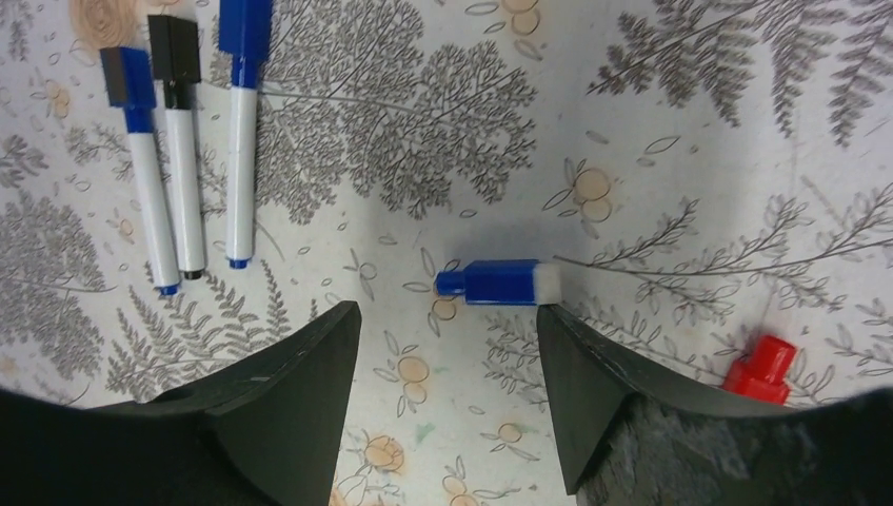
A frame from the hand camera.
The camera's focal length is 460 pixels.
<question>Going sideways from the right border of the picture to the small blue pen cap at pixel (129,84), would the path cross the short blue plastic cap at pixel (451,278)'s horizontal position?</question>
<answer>yes</answer>
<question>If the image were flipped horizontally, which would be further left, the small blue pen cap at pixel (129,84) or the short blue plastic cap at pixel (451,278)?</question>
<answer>the short blue plastic cap</answer>
